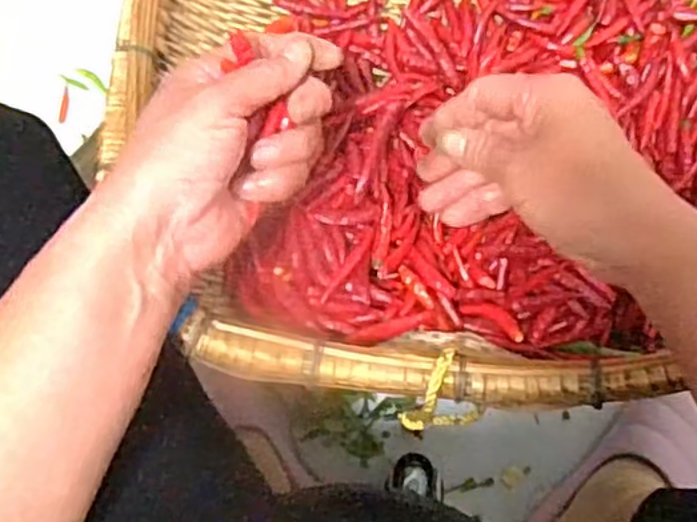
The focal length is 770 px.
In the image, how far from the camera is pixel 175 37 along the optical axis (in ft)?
1.497

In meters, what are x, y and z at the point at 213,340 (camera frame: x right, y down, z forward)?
(-0.064, 0.038, 0.386)

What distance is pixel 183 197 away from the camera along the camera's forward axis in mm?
342

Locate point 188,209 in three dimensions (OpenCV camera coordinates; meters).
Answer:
(-0.069, -0.023, 0.345)

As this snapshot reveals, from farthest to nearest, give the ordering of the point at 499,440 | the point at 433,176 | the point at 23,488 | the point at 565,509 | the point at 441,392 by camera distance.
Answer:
the point at 499,440 > the point at 565,509 > the point at 433,176 > the point at 441,392 > the point at 23,488

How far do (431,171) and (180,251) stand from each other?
0.480ft

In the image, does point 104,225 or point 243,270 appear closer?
point 104,225

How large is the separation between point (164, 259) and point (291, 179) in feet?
0.257

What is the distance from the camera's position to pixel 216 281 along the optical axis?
44.8 centimetres

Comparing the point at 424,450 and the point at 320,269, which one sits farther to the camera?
the point at 424,450

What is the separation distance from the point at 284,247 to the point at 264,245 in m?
0.013

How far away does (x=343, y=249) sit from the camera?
44.5cm

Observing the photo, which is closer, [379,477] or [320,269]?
[320,269]

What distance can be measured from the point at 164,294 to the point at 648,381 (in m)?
0.229

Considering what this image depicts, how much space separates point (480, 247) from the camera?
0.454 metres

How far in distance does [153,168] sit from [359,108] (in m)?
0.169

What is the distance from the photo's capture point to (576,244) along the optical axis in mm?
326

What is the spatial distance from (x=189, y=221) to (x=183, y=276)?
26 millimetres

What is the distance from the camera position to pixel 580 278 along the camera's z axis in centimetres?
42.8

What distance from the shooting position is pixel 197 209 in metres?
0.348

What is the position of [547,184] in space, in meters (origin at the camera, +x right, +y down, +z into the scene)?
(0.087, -0.034, 0.329)

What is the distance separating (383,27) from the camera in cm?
49.7

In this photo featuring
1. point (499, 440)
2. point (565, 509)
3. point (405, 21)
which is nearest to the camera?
point (405, 21)
